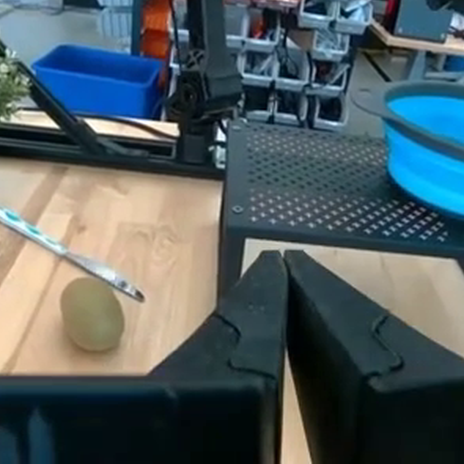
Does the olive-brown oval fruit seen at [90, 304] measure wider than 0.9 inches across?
yes
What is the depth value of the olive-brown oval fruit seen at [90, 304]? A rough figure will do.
Around 0.44 metres.
